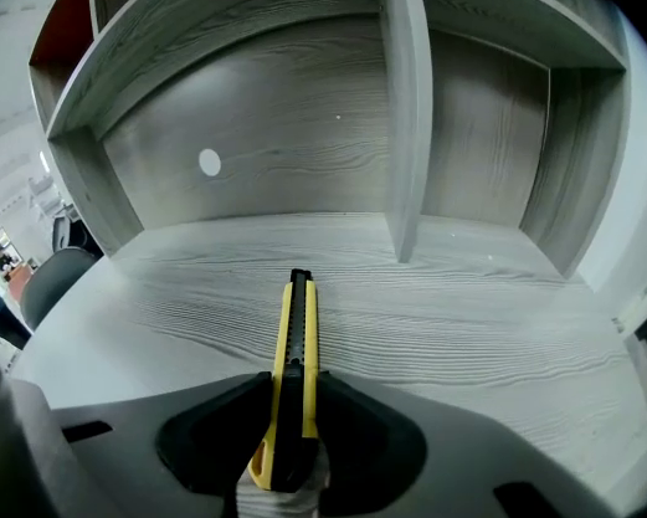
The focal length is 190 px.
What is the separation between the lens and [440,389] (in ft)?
0.31

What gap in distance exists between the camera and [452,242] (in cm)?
22.0

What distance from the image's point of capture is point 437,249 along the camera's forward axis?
0.691 ft

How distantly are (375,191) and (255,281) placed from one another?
0.722 feet

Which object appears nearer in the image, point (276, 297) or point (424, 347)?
point (424, 347)

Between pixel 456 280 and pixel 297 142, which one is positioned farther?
pixel 297 142

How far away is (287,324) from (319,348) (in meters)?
0.03

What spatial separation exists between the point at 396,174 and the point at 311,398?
0.766ft

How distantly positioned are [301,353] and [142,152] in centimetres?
49.1

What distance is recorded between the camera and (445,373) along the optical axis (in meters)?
0.10

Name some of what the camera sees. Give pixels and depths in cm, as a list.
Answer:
- knife (298, 355): 10.8 cm

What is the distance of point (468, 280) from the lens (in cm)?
16.7

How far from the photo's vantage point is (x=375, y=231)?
0.25 metres

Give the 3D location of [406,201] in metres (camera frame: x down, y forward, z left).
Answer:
(-0.054, 0.172, -0.079)

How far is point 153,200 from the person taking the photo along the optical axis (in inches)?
13.13

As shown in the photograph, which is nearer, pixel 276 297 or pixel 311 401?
pixel 311 401

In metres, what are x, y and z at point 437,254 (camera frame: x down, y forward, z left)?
(-0.008, 0.203, -0.131)

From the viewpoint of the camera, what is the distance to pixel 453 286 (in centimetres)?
16.3
